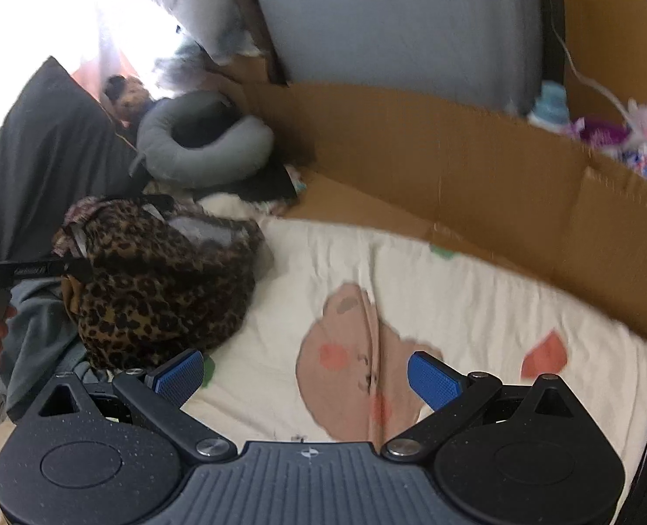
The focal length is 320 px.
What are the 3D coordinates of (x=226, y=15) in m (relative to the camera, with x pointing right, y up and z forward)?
(-0.175, 0.464, 0.455)

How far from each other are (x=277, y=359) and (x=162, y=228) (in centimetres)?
27.1

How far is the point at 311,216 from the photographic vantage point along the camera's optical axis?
603 millimetres

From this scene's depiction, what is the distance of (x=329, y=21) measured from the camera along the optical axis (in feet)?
1.325

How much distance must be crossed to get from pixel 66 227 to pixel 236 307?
37.7cm

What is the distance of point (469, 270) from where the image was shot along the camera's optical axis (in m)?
0.423

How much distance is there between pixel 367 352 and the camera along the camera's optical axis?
38.2 centimetres

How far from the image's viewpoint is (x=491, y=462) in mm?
48

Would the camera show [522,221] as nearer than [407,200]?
Yes

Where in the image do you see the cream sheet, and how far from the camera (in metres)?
[446, 286], 0.416 metres

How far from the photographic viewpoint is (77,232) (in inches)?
18.55

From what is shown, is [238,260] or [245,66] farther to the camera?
[245,66]

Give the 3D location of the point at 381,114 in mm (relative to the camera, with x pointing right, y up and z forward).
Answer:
(89, 226, 453)

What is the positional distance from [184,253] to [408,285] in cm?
31.3

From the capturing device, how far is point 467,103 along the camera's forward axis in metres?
0.375

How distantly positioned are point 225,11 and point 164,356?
0.600 meters

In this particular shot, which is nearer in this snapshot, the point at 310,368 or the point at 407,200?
the point at 310,368

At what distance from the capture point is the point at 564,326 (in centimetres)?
32.8
